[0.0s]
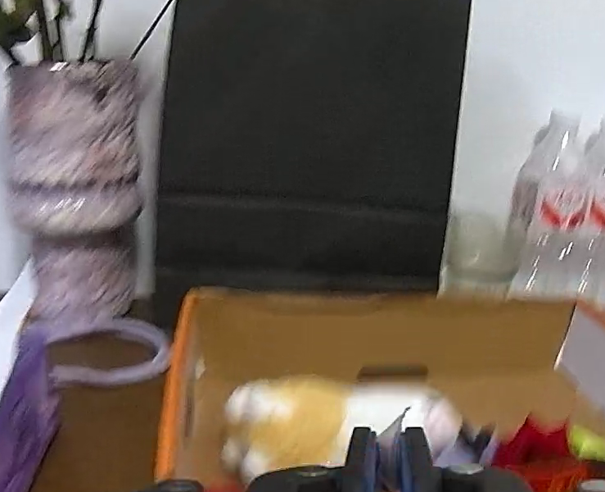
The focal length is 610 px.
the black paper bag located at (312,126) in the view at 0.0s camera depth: 50.4 cm.
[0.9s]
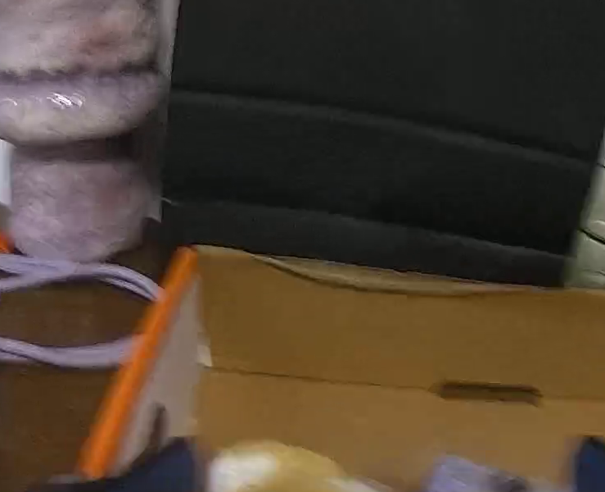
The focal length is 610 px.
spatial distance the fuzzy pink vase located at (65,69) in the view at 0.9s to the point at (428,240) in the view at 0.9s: 23.8 cm.
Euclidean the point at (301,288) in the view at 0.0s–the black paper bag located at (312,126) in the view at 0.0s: 13.9 cm.
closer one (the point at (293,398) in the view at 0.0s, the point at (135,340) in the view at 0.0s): The point at (293,398) in the view at 0.0s.
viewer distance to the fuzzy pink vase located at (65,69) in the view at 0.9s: 33.2 cm.
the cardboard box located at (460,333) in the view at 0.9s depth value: 29.9 cm.
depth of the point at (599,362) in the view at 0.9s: 30.2 cm.
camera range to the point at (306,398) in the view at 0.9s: 30.4 cm.
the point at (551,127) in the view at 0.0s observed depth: 58.9 cm.
